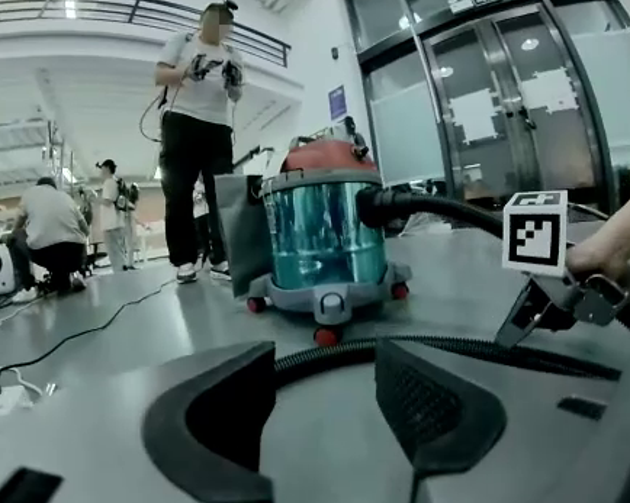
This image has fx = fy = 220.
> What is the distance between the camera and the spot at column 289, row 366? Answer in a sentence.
The estimated depth of the spot at column 289, row 366 from the camera is 12.6 in.
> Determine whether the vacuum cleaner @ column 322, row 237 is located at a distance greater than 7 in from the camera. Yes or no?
Yes
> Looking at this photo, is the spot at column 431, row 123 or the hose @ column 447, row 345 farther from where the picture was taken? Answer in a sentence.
In this photo, of the spot at column 431, row 123 and the hose @ column 447, row 345, the more distant one is the spot at column 431, row 123.
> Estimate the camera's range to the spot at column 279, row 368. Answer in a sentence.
The depth of the spot at column 279, row 368 is 12.4 in.
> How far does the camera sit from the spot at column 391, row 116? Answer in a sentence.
The depth of the spot at column 391, row 116 is 102.0 in.
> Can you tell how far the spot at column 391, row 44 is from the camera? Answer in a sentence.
The spot at column 391, row 44 lies at roughly 84.7 in from the camera.
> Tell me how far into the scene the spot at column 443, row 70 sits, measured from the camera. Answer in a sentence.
From the viewpoint of this photo, the spot at column 443, row 70 is 74.2 in away.
